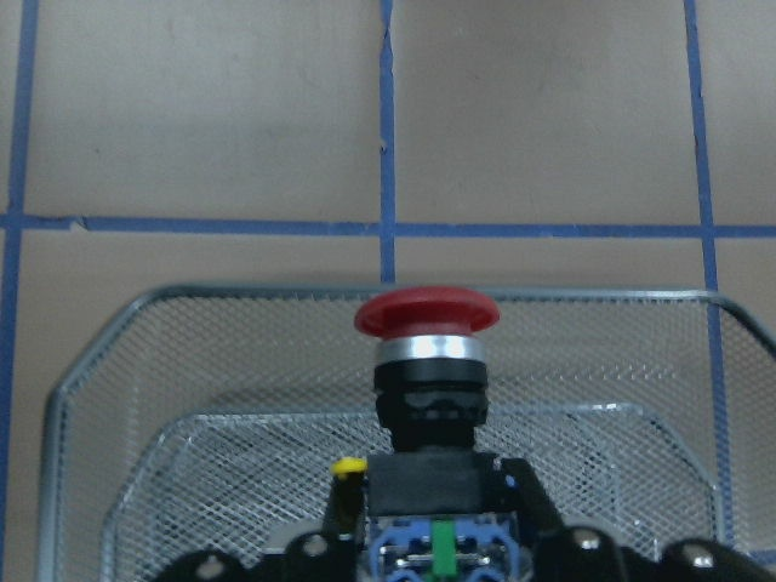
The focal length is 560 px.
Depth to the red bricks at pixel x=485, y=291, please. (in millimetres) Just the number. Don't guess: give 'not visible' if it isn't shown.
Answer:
not visible
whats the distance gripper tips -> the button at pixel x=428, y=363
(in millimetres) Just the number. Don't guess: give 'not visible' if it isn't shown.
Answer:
39
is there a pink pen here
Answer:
No
